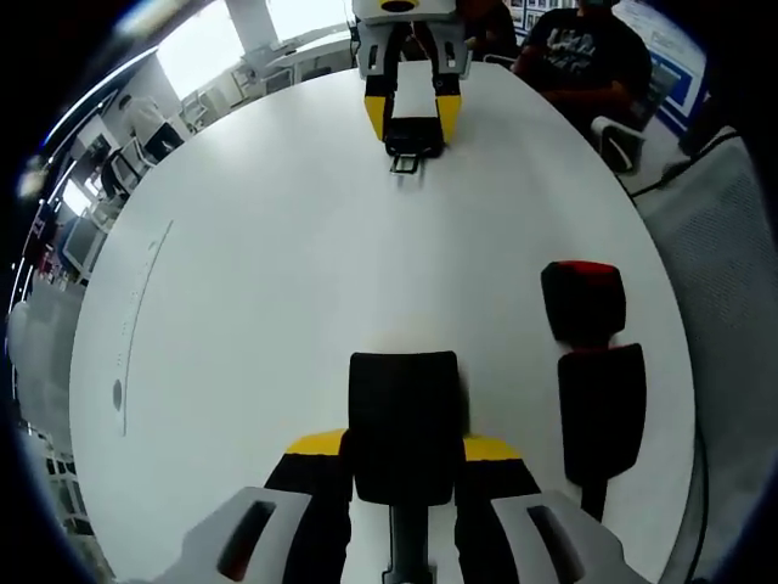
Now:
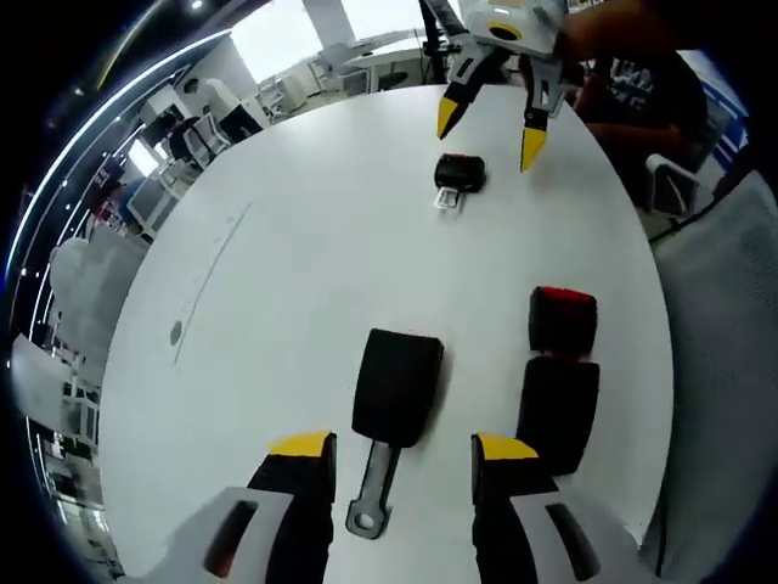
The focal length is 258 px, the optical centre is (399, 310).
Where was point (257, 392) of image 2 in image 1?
[219, 460]
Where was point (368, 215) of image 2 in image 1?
[309, 205]
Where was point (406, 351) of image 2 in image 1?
[409, 376]
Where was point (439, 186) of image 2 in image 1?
[392, 154]
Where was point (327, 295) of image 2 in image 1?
[274, 315]
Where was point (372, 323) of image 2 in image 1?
[343, 342]
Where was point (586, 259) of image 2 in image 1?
[576, 220]
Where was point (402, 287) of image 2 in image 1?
[372, 287]
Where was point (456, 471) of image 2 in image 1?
hidden
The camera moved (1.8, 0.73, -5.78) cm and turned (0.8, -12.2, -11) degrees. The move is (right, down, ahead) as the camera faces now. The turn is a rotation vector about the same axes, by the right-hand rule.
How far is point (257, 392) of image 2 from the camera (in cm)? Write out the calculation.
Same point in image 1: (219, 460)
Lens distortion: too large to triangulate
Depth by eye: about 21.2 cm
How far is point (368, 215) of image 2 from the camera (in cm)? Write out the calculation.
Same point in image 1: (309, 205)
Lens distortion: too large to triangulate
Depth by eye: about 27.1 cm
